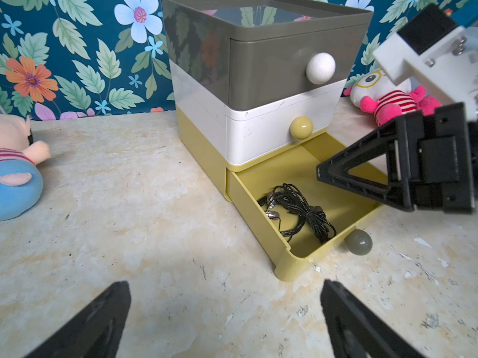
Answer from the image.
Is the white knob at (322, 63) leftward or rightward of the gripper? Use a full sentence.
Horizontally, the white knob at (322, 63) is offset from the gripper to the right.

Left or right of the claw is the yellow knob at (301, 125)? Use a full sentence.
Aligning the TCP with the yellow knob at (301, 125) requires a shift to the right.

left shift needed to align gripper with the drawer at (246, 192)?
No.

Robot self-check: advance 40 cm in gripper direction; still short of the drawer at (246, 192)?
No.

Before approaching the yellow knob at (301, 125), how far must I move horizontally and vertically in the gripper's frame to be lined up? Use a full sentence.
To line the gripper up with the yellow knob at (301, 125) in its own frame, it should move 9 cm right and 2 cm up.

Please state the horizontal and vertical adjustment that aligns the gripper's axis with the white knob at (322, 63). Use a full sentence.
In the tool frame, pointing the fingers straight at the white knob at (322, 63) calls for a shift of 9 cm right and 9 cm up.

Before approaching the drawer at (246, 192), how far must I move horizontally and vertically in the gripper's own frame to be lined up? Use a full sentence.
To line the gripper up with the drawer at (246, 192) in its own frame, it should move 2 cm right and 5 cm down.

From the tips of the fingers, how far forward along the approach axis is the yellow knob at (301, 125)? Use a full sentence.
The forward distance from the fingertips along the gripper's pointing direction to the yellow knob at (301, 125) is 20 cm.

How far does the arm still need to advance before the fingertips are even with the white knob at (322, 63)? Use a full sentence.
The along-axis distance from the fingertips to the white knob at (322, 63) works out to 17 cm.

